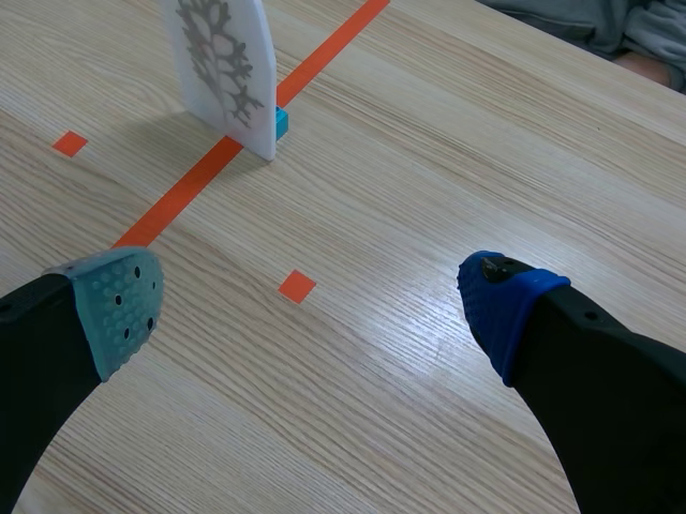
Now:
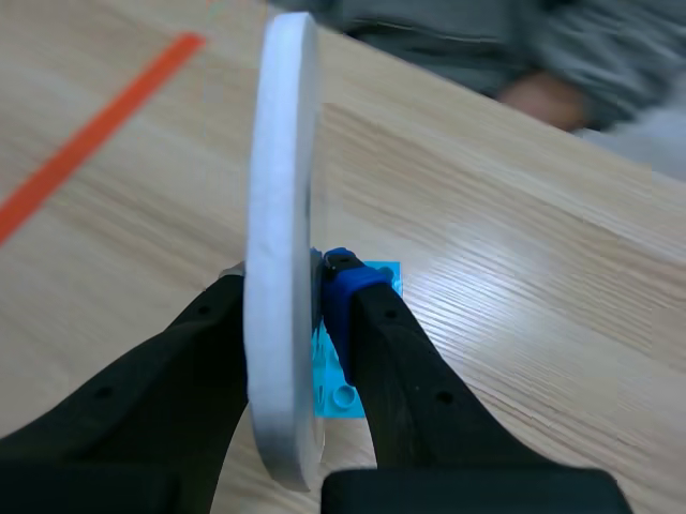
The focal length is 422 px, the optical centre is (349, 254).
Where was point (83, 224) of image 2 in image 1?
[327, 106]
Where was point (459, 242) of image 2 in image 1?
[576, 142]
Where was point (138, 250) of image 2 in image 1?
[365, 124]
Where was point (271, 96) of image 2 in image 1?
moved
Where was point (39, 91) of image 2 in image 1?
[285, 26]
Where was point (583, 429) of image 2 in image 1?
[667, 261]
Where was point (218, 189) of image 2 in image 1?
[411, 94]
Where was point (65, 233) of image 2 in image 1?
[317, 111]
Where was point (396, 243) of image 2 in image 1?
[533, 138]
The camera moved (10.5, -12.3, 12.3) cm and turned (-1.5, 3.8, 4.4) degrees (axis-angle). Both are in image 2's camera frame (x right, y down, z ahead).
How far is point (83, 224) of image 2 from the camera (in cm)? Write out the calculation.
Match in image 1: (327, 106)
Lens distortion: small
Corrected for the turn = (327, 106) rotated by (1.5, -3.8, -4.4) degrees = (287, 96)
Disparity in x = 287 - 83 = 204 px
Pixels from centre = 287 - 349 = -62 px
Depth = (focal length * move right - pixels from centre * move ahead) / disparity = (422 * 10.5 - (-62) * 12.3) / 204 = (4431 - (-762.6)) / 204 = 5193.6 / 204 = 25.5 cm
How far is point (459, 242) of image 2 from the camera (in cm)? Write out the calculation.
Match in image 1: (576, 142)
Lens distortion: small
Corrected for the turn = (576, 142) rotated by (1.5, -3.8, -4.4) degrees = (533, 118)
Disparity in y = 118 - 242 = -124 px
Pixels from centre = 118 - 254 = -136 px
Depth = (focal length * move down - pixels from centre * move ahead) / disparity = (422 * (-12.3) - (-136) * 12.3) / (-124) = (-5190.6 - (-1672.8)) / (-124) = -3517.8 / (-124) = 28.4 cm
